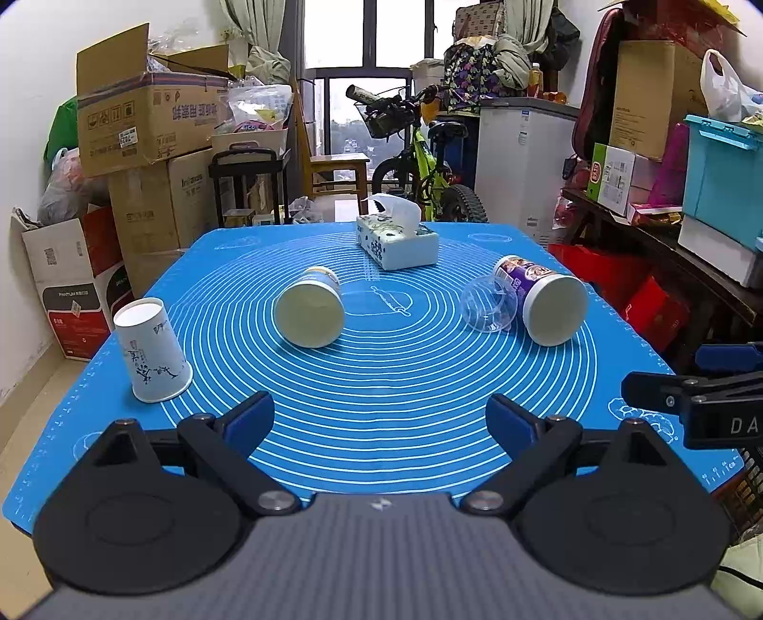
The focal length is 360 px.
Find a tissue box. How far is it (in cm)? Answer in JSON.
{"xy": [396, 250], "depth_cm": 49.6}
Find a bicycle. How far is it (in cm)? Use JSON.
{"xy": [387, 112], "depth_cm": 139.2}
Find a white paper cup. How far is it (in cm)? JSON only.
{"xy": [160, 371], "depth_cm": 26.4}
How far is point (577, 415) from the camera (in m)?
0.269
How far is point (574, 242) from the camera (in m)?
1.183
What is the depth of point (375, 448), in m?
0.248
